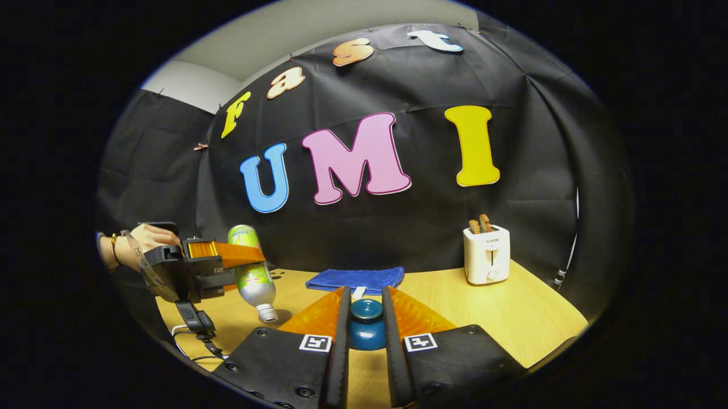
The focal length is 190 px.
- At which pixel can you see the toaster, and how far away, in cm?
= [485, 252], 38.5 centimeters
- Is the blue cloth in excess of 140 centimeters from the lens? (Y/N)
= N
